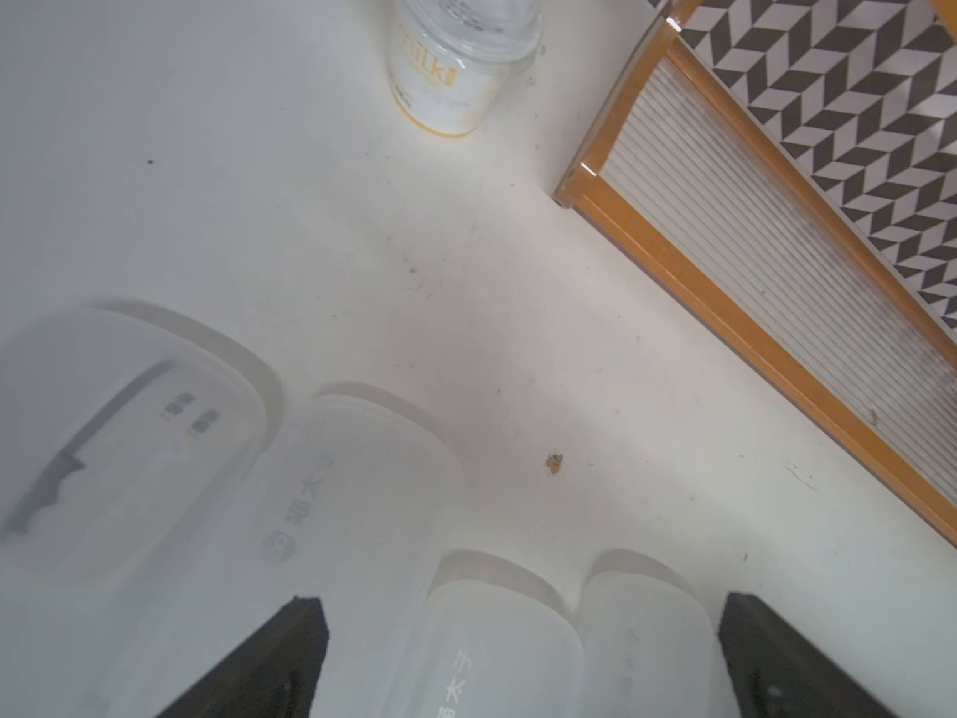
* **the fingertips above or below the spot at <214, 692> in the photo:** above
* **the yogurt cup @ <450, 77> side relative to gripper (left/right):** left
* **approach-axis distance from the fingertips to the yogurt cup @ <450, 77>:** 16.9 cm
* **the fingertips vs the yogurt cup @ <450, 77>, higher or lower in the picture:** lower
